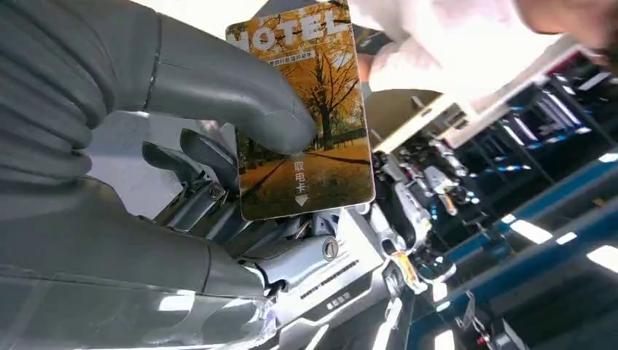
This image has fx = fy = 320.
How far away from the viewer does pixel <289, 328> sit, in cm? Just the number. 809.3
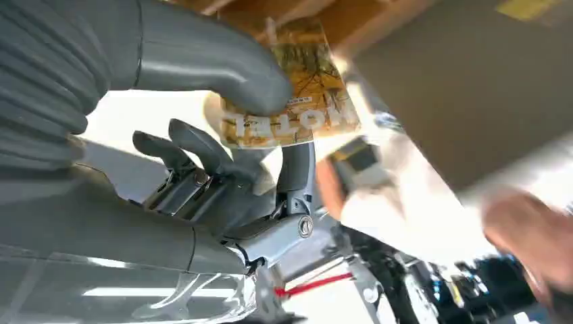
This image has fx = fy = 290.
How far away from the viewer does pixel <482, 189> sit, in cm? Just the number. 22.6
